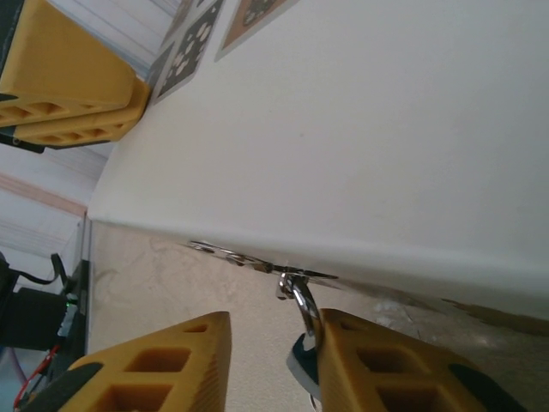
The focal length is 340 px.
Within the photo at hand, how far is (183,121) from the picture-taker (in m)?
0.102

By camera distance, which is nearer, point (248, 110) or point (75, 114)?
point (248, 110)

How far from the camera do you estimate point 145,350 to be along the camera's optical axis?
0.071 metres

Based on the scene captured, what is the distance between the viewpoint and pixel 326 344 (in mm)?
79

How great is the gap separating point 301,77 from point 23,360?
0.552m

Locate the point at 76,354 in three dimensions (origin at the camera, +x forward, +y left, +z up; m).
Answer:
(0.341, 0.199, -0.153)

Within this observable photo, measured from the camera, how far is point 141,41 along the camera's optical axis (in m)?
0.587

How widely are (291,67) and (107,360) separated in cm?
7.0

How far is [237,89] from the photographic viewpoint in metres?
0.085

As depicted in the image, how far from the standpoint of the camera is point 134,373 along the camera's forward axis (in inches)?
2.42

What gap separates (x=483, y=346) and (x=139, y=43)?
657mm

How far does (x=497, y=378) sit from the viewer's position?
0.086 metres

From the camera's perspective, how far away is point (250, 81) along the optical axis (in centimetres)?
8.2

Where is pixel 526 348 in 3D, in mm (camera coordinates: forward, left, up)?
(84, -64, -36)

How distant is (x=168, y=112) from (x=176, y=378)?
8.5cm

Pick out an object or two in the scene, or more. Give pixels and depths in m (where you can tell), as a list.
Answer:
- table (172, 275): 0.254 m
- padlock (302, 356)
- box wall (344, 129)

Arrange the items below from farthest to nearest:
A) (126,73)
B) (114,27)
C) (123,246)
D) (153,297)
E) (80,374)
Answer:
(114,27), (123,246), (153,297), (126,73), (80,374)

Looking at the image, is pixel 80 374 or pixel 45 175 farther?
pixel 45 175
